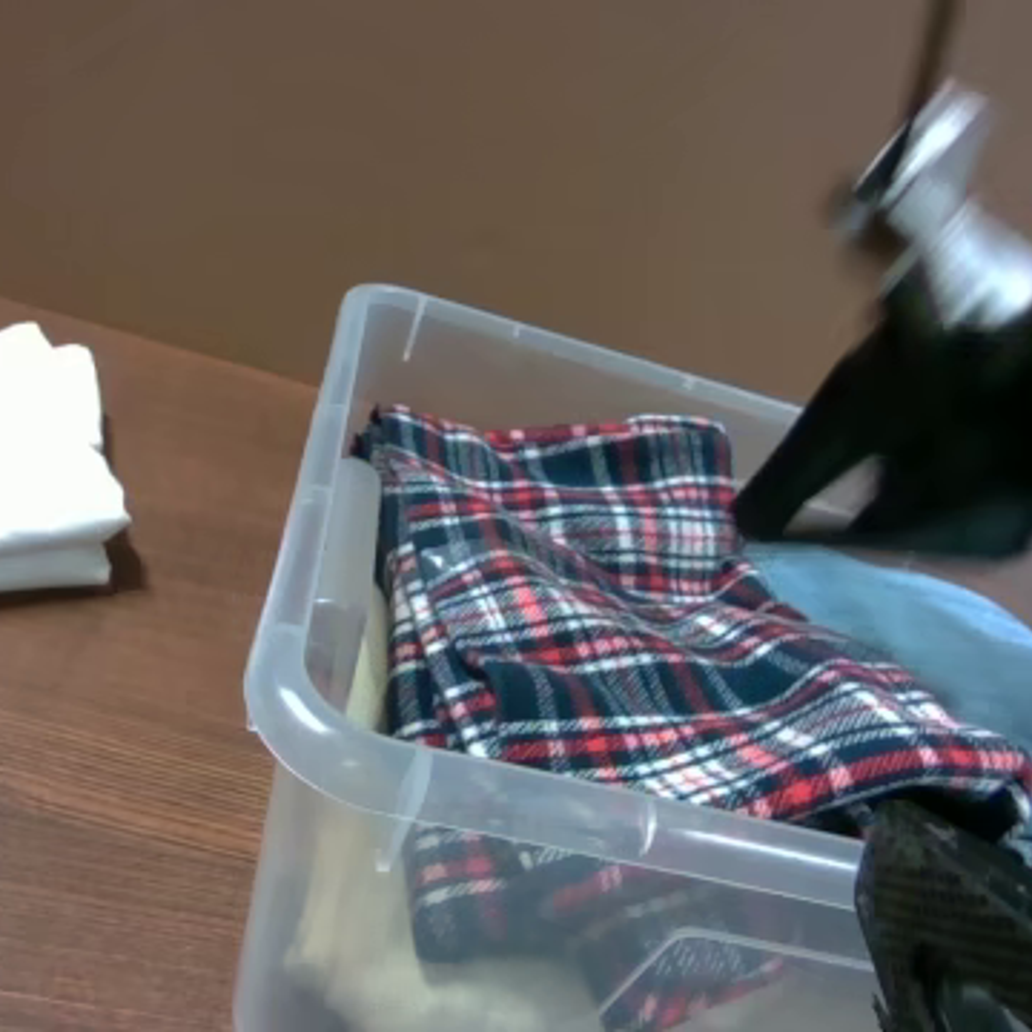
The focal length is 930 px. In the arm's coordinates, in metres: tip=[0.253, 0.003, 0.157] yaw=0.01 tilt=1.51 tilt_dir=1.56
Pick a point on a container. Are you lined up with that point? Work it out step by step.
Container: pixel (316, 675)
Where the gripper would land, going straight down: below the picture
Offset right in the picture: about -0.006 m
Offset up in the picture: about 0.074 m
Picture right, in the arm's axes = (cos(yaw), sin(yaw)) = (cos(0.01), sin(0.01)) = (1.000, 0.010)
Picture up, in the arm's axes = (-sin(yaw), cos(yaw)) = (-0.010, 1.000)
Move = offset right * picture right + offset up * picture up = -0.006 * (1.000, 0.010) + 0.074 * (-0.010, 1.000) = (-0.007, 0.074) m
Target = tip + move = (0.253, 0.003) + (-0.007, 0.074) = (0.246, 0.077) m
Length of the move = sqrt((-0.007)^2 + 0.074^2) = 0.074 m
Lined up (within 0.02 m)? 0.074 >= 0.02, so no
